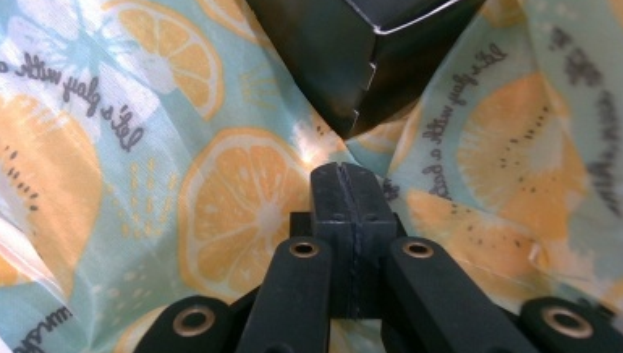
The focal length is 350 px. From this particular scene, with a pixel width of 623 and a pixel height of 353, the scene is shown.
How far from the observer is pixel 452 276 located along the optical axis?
0.212 ft

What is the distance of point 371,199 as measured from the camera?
0.087m

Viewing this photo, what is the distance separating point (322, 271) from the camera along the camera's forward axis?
2.63 inches

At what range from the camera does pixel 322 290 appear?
6.1 cm

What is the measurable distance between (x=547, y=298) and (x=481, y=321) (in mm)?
17

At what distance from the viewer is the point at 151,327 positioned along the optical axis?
0.182 feet

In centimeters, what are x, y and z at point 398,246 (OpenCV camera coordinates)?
(1.8, 1.5, 7.4)

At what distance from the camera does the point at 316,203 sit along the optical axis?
0.281ft

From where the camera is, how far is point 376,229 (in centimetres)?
7.9

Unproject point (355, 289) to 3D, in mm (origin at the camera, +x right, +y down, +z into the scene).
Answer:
(10, 26, 82)

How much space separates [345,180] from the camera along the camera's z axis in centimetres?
9.5

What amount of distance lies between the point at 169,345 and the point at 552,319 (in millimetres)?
61

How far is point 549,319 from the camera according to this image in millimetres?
57

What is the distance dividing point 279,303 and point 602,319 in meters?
0.052

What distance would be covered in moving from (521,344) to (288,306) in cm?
3.4

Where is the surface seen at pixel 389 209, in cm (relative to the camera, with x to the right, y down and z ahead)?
(1.8, 0.8, 8.3)
